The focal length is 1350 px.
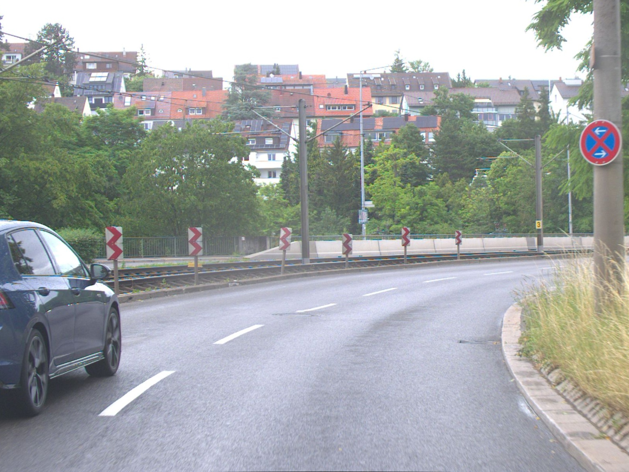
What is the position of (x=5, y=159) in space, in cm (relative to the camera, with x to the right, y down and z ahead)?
(-1275, -314, 5570)

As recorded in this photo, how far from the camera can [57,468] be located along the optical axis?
7963mm

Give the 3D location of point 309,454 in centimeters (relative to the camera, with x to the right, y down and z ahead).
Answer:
(-3, 139, 864)

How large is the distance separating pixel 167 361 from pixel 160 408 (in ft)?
11.5

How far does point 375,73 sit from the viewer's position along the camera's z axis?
258 feet

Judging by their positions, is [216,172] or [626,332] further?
[216,172]

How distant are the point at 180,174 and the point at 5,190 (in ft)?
35.7

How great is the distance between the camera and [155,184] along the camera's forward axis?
219 feet

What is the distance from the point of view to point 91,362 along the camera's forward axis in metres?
11.4

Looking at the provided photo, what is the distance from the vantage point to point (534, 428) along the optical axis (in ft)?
31.9

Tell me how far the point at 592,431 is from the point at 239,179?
2444 inches

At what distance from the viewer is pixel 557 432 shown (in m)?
9.44

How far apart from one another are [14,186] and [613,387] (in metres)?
52.6

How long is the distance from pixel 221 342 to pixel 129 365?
275 cm

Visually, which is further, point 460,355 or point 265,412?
point 460,355

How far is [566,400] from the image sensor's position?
35.3 ft

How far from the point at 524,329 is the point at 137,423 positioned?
977 cm

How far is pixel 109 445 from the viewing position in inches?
348

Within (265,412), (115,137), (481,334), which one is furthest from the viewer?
(115,137)

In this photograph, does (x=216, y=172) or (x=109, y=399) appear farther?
(x=216, y=172)

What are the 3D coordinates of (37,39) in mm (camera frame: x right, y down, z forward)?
(-5122, -3594, 24895)

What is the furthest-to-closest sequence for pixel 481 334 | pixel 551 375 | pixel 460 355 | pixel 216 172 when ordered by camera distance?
pixel 216 172 → pixel 481 334 → pixel 460 355 → pixel 551 375

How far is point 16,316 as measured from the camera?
347 inches
